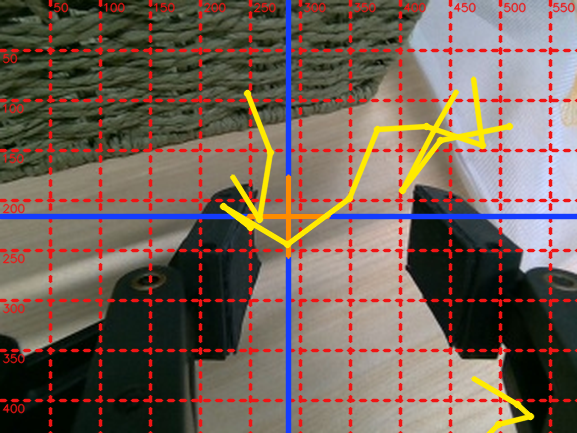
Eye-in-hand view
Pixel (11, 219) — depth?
I'd estimate 13.0 cm.

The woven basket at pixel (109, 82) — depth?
Roughly 11.4 cm.

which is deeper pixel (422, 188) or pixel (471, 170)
Pixel (471, 170), I'd say.

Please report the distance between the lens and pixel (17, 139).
I'd say 12.2 cm.

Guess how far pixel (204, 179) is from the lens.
Looks like 14.7 cm.

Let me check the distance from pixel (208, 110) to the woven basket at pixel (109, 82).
Around 3.5 cm, point to point.

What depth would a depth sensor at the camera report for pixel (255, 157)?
Pixel (255, 157) sits about 15.4 cm away.

